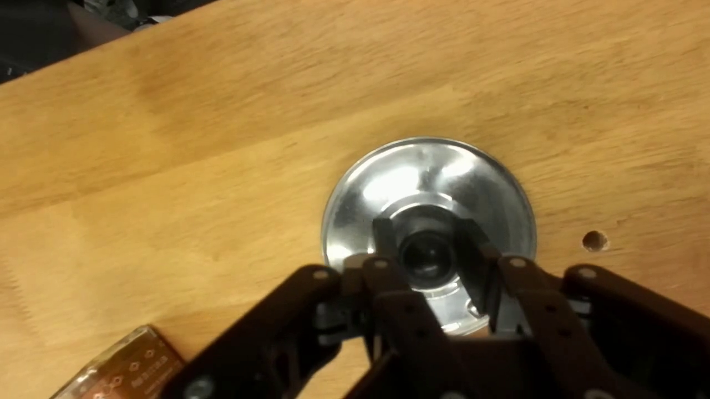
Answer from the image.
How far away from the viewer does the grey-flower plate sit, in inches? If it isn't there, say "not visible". not visible
How far does the lid lie from the point of view of this shot, in inches? If it isn't there, say "not visible". 7.0 inches
At which pixel can you see a black knob, and how far away, in inches? If it isn't there, say "not visible". (427, 257), 6.6 inches
